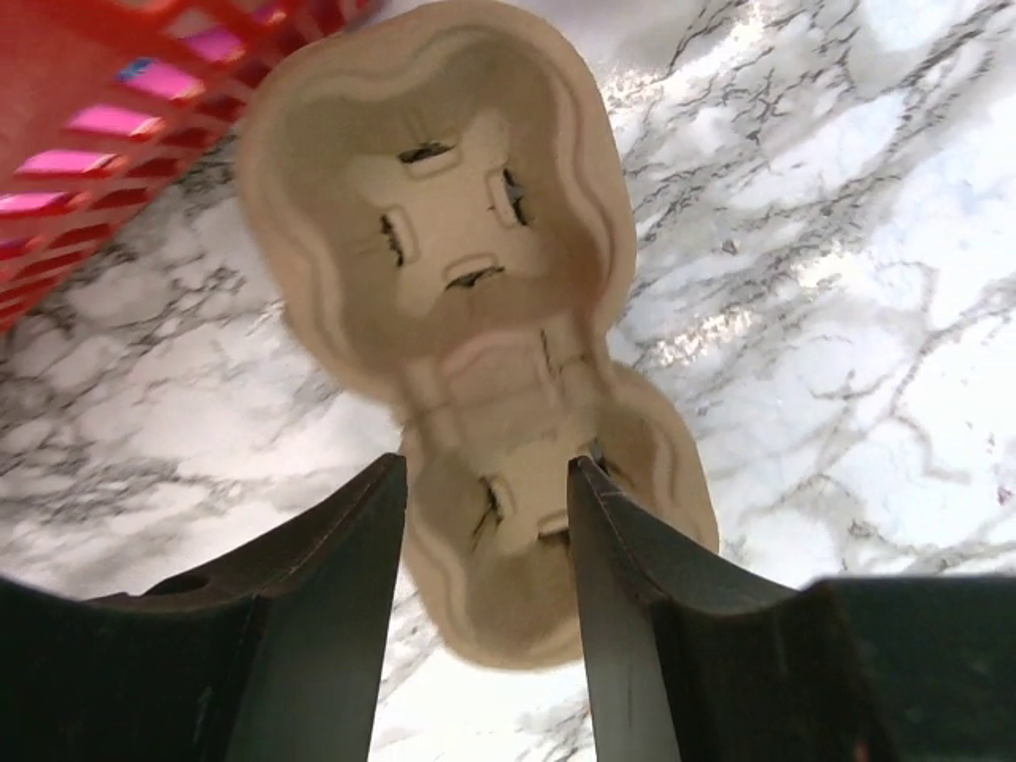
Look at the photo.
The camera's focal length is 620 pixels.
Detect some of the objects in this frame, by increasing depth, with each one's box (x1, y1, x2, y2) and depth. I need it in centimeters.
1. red plastic basket: [0, 0, 370, 332], 13.3 cm
2. pink object: [0, 2, 279, 211], 14.2 cm
3. brown cardboard cup holder: [238, 0, 718, 668], 21.5 cm

